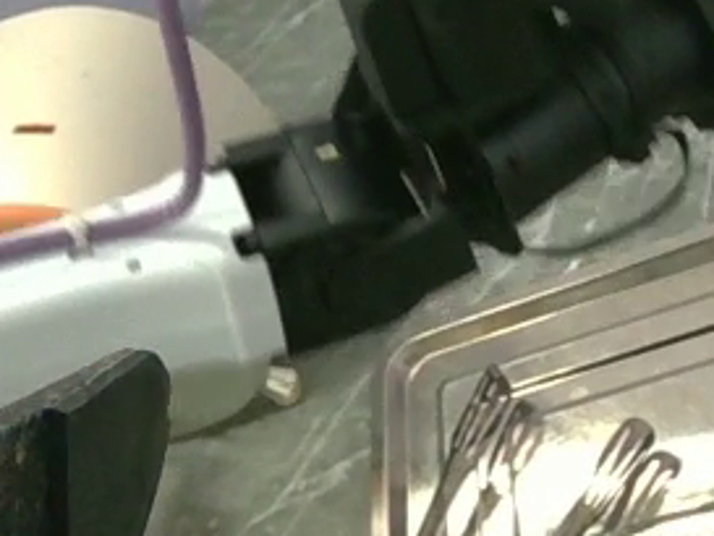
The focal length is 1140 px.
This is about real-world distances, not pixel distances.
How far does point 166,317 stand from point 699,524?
321mm

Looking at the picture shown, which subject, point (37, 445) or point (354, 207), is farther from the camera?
point (354, 207)

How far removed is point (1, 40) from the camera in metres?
0.719

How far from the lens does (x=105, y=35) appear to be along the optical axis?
0.706m

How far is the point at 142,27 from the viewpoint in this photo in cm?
71.9

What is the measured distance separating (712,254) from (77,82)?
1.264 ft

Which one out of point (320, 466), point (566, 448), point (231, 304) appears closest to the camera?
point (231, 304)

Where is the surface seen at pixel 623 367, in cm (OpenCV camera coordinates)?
(15.7, 5.9, 65.3)

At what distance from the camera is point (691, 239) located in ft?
2.196

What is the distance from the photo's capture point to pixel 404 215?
0.414m

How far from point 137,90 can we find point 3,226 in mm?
116

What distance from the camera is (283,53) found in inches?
40.10

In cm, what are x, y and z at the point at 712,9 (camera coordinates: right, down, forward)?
(13.6, -9.9, 41.7)

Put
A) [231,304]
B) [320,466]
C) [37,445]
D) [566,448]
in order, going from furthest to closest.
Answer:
[320,466]
[566,448]
[231,304]
[37,445]

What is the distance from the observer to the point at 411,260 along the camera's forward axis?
41.4cm

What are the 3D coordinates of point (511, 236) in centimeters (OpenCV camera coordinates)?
(6.0, -1.2, 43.2)

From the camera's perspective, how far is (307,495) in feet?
2.398

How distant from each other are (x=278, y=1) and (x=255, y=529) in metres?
0.533

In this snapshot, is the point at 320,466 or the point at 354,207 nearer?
the point at 354,207

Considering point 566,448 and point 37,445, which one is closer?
point 37,445

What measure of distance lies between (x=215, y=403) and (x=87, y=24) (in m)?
0.248

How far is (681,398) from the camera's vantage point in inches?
24.52

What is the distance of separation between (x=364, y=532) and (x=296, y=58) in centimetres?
46.6
